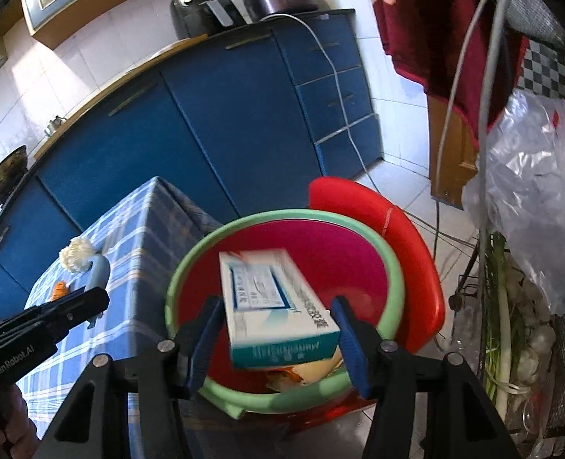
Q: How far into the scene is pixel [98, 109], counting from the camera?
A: The camera is 43.3 centimetres from pixel [98, 109].
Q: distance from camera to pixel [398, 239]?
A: I'd say 23.3 centimetres.
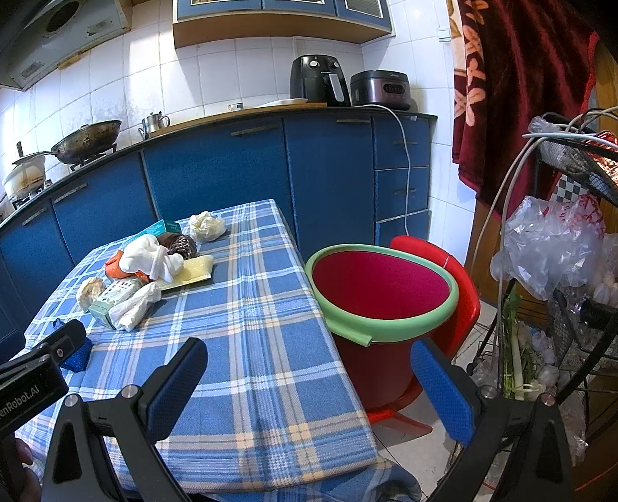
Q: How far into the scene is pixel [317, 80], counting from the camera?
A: The camera is 88.1 centimetres from pixel [317, 80].
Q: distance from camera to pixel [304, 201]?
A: I'd say 90.1 centimetres.
